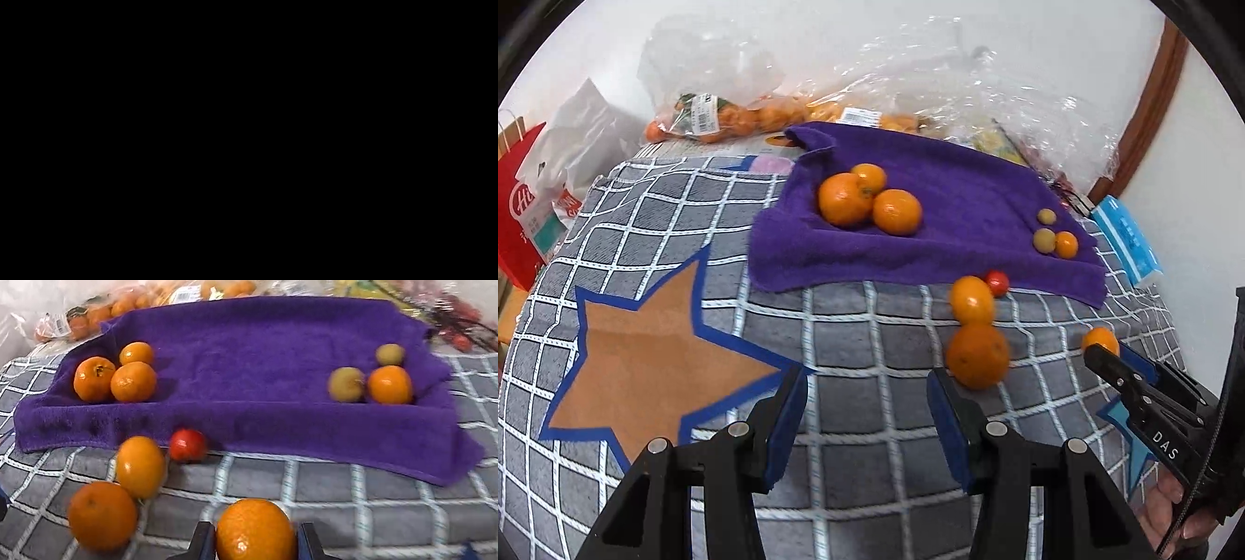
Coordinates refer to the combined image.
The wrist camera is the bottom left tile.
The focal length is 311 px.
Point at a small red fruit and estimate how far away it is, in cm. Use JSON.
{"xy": [188, 444], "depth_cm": 19.3}
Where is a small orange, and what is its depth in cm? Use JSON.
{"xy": [389, 384], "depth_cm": 20.4}
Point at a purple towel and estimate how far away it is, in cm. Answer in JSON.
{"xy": [260, 353], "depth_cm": 29.7}
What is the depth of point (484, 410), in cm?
21.6
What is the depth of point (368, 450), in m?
0.186
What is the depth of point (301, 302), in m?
0.319
